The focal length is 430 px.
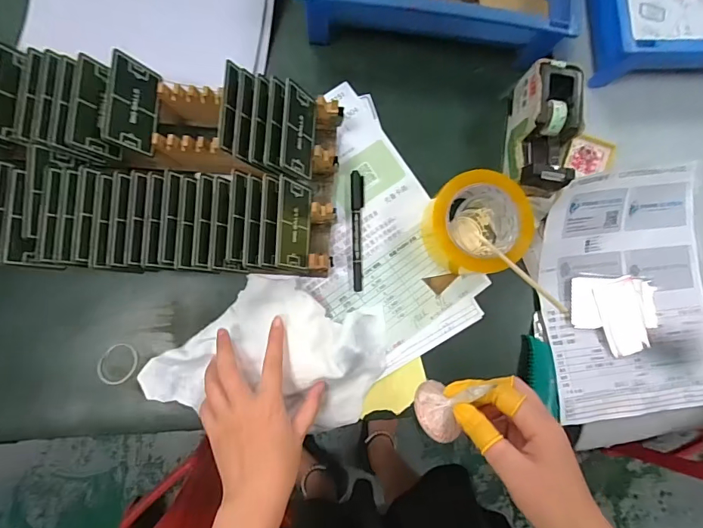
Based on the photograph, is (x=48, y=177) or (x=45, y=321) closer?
(x=48, y=177)

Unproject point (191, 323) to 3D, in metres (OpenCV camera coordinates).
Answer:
(-0.177, 0.066, 0.470)

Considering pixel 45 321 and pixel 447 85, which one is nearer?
pixel 45 321

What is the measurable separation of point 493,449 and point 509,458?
1.2 cm

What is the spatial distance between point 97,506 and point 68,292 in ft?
3.164

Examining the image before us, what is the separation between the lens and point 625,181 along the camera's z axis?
0.486 m

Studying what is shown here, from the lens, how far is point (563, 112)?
442 mm

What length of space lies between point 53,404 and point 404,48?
57.7 cm

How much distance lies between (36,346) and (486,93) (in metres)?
0.591

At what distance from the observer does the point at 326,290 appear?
48.4 centimetres

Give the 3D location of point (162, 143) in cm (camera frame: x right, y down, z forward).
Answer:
(-18.1, -11.6, 40.8)

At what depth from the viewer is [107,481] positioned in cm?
112.3

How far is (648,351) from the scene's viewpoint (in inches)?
19.91

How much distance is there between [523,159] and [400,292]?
0.202 metres

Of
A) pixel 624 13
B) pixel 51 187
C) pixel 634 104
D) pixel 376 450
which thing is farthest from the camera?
pixel 376 450

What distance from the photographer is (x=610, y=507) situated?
1.255 m

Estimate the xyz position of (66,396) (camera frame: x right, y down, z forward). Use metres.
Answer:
(-0.307, 0.142, 0.458)

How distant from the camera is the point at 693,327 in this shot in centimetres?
50.9

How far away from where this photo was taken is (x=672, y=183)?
1.673 feet

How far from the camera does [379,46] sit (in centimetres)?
52.9

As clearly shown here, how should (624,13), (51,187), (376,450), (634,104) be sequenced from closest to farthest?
(51,187), (624,13), (634,104), (376,450)

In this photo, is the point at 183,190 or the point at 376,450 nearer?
the point at 183,190

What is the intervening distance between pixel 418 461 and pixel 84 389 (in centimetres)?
64.8
